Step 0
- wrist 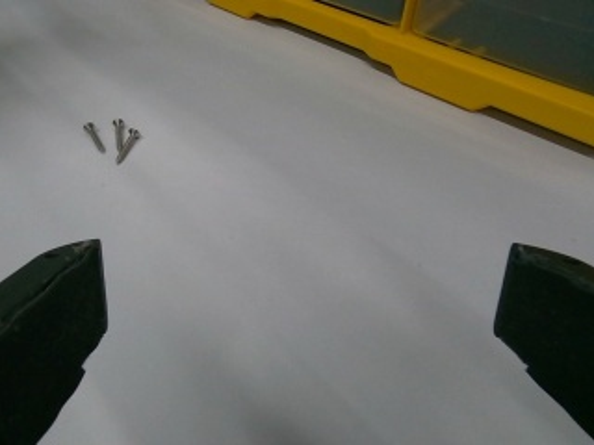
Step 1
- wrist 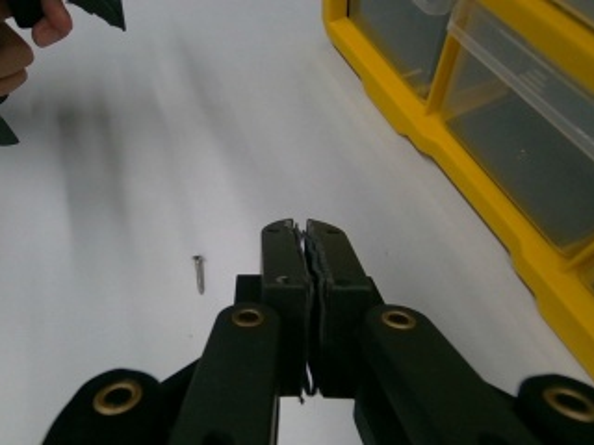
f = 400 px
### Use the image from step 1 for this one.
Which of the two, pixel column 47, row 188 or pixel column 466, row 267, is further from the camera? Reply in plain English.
Of pixel column 47, row 188 and pixel column 466, row 267, the more remote from the camera is pixel column 47, row 188.

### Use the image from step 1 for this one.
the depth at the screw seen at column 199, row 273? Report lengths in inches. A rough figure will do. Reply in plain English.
Looking through the camera, the screw seen at column 199, row 273 is about 10 inches away.

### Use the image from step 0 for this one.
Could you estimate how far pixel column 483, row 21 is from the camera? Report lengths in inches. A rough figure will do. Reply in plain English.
Along the camera's viewing axis, pixel column 483, row 21 is 9 inches out.

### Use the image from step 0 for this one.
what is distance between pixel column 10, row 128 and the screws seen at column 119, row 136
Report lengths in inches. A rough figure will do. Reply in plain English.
The Euclidean distance from pixel column 10, row 128 to the screws seen at column 119, row 136 measures 3 inches.

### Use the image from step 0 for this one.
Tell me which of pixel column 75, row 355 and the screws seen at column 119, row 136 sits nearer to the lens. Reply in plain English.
Of pixel column 75, row 355 and the screws seen at column 119, row 136, nearest the camera position is pixel column 75, row 355.

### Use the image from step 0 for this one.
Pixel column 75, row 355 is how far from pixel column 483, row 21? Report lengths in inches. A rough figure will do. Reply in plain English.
Pixel column 483, row 21 and pixel column 75, row 355 sit about 10 inches from each other.

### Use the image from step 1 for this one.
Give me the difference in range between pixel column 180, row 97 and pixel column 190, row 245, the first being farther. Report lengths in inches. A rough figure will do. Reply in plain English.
Seen from the camera, pixel column 180, row 97 lies further off than pixel column 190, row 245 by about 3 inches.

